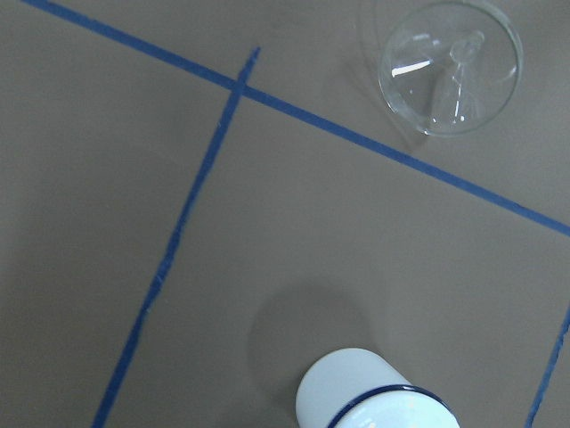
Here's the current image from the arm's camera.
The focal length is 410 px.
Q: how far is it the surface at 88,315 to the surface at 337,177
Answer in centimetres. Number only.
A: 24.4
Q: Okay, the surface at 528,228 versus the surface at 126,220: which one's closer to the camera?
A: surface at 126,220
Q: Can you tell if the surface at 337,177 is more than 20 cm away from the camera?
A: yes
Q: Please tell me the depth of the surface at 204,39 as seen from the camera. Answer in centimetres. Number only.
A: 35.5
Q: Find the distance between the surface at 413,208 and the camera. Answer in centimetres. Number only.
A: 39.1
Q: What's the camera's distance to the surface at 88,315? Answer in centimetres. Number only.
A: 34.3
